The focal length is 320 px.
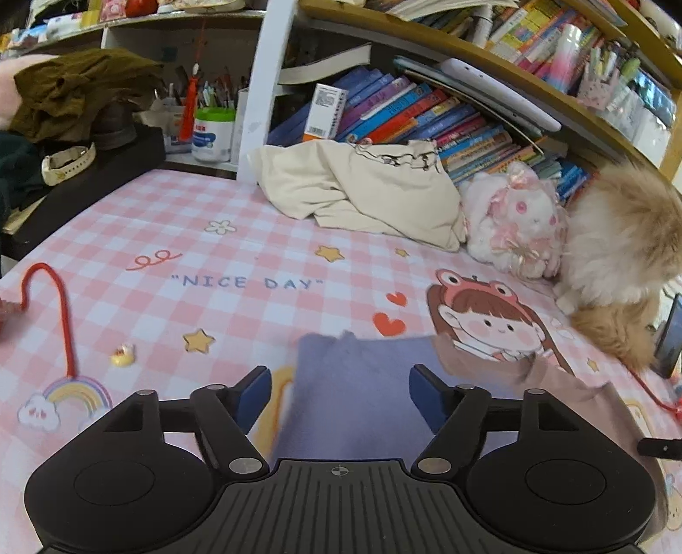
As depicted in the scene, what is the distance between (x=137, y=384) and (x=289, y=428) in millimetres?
113

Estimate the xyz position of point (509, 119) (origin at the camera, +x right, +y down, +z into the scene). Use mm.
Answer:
(286, -273, 451)

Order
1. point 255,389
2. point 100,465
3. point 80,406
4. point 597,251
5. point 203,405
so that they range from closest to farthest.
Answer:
point 100,465
point 203,405
point 255,389
point 80,406
point 597,251

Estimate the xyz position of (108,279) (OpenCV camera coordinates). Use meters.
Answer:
(-0.227, -0.001, 0.256)

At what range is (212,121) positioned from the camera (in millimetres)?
507

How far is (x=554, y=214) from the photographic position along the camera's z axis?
42.4 centimetres

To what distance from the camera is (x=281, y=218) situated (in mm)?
434

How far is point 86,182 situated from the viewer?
1.118ft

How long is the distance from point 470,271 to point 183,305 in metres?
0.38

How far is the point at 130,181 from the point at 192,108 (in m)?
0.16

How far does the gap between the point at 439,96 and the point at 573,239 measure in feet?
1.08

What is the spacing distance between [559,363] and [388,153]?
16.18 inches

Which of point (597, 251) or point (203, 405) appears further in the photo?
point (597, 251)

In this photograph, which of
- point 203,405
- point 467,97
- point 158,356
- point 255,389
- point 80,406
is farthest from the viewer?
point 467,97

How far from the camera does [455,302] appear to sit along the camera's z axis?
1.215ft

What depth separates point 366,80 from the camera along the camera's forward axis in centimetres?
48.6

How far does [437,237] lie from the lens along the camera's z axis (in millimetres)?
477

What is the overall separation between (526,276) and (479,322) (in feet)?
0.68

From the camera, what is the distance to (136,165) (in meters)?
0.44

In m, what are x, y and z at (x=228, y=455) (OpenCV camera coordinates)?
(-0.025, 0.039, 0.060)

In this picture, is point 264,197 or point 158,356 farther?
point 264,197

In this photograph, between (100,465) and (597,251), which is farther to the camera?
(597,251)

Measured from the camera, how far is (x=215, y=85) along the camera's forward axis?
1.899 ft
